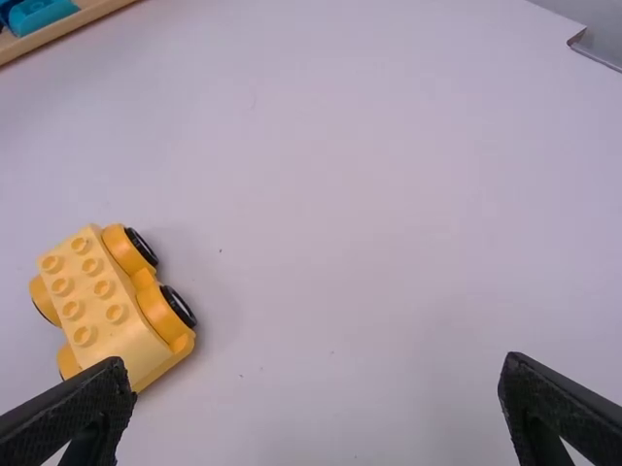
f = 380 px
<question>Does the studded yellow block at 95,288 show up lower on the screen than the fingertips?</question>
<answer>no</answer>
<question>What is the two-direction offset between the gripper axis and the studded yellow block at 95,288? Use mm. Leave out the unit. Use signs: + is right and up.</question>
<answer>[-105, -28]</answer>
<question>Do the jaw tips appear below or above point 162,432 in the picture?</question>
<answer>above</answer>
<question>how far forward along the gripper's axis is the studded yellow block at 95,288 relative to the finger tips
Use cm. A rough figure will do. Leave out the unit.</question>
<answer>8</answer>
